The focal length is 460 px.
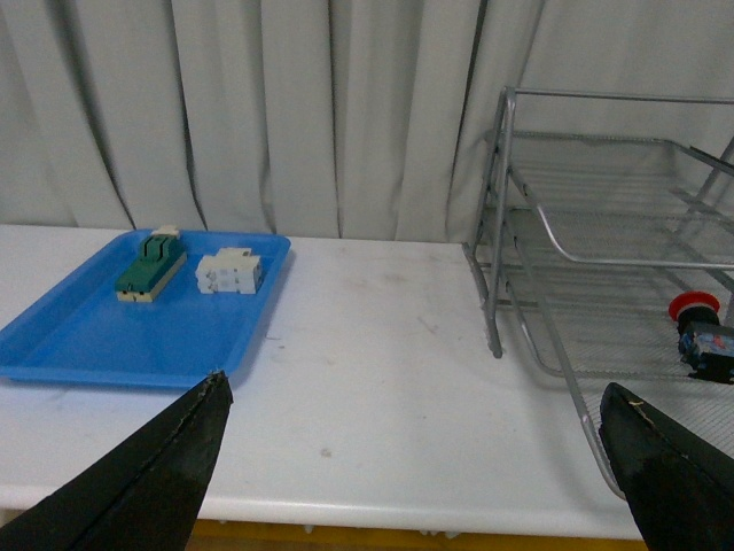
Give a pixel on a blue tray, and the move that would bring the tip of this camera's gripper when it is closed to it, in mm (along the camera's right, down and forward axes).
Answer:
[104,333], offset (-315, 38, 431)

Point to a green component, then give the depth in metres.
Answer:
(150,268), 0.595 metres

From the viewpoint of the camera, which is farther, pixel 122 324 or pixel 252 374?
pixel 122 324

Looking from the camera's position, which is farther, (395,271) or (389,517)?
(395,271)

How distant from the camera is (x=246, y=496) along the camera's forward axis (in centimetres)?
36.3

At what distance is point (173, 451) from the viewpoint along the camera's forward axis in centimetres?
7.7

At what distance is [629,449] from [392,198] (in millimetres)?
649

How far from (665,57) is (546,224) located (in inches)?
15.68

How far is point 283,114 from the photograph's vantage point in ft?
2.091

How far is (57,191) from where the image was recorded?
71.7cm

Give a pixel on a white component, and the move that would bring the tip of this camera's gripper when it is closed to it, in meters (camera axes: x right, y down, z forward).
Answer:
(231, 274), offset (-0.181, -0.031, 0.480)

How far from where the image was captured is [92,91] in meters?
0.633

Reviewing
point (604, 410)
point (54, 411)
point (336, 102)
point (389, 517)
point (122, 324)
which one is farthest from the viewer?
point (336, 102)

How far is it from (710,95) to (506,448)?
1.851 ft

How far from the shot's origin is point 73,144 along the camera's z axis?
0.652 m

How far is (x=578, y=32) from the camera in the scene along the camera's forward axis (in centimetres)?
57.6

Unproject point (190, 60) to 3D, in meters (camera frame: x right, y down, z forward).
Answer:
(-0.231, -0.292, 0.597)

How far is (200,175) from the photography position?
691 mm

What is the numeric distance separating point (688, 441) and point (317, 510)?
33.2 centimetres

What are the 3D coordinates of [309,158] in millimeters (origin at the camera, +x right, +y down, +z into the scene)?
(-85, -183, 677)
